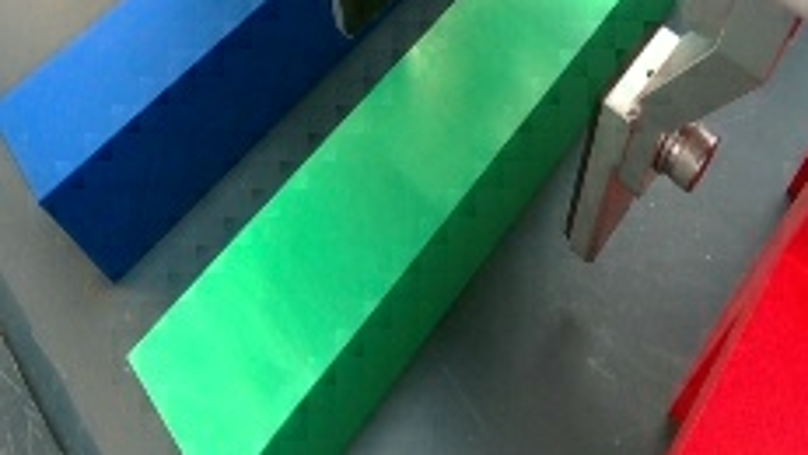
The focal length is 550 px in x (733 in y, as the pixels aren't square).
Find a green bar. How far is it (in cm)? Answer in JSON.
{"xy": [264, 372], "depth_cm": 12.1}
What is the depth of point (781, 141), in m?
0.18
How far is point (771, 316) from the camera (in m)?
0.09
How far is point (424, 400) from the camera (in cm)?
15.4
